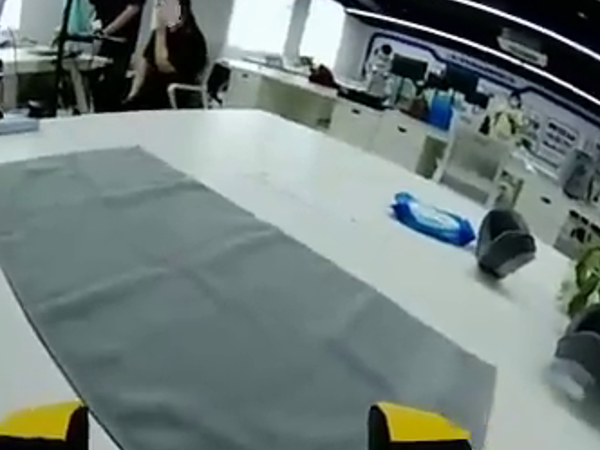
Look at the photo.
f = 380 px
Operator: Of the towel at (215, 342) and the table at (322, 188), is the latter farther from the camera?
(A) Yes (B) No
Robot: (A) Yes
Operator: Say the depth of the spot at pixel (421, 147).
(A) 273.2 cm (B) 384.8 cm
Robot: (A) 273.2 cm
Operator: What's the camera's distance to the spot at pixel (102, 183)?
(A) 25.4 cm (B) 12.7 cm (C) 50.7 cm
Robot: (C) 50.7 cm
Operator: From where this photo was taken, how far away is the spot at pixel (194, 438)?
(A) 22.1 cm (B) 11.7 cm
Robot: (A) 22.1 cm
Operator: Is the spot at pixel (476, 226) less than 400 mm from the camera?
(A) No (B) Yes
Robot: (A) No
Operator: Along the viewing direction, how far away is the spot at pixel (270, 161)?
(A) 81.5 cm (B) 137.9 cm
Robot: (A) 81.5 cm
